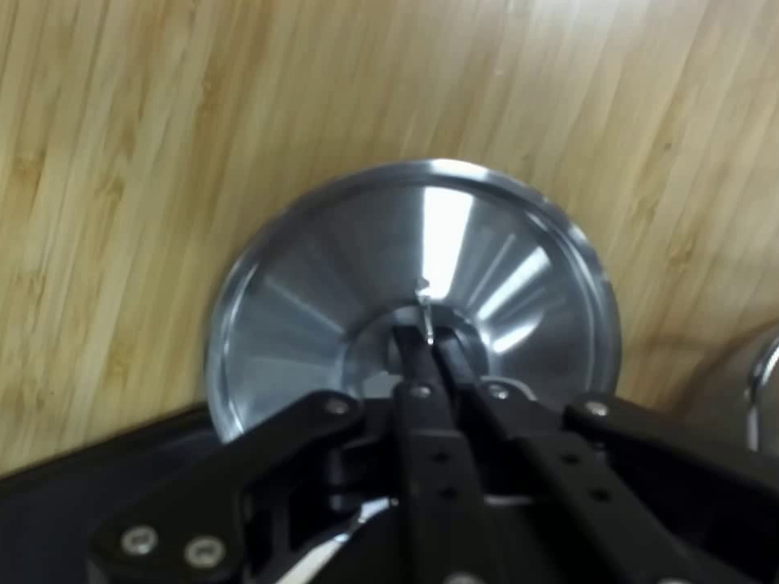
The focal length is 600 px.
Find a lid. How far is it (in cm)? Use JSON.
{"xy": [428, 232], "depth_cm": 16.4}
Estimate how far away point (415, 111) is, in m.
0.170
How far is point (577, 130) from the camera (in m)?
0.171
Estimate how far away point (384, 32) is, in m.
0.166
